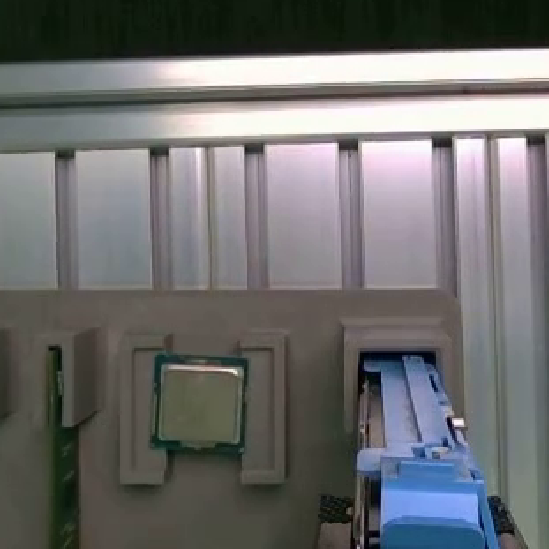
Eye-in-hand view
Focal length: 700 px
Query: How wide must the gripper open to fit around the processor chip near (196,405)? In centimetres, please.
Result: 3.6
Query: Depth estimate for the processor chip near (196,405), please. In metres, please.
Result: 0.271
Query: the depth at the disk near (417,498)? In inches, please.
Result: 5.0
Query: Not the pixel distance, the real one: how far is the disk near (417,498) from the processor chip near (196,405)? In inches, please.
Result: 6.5
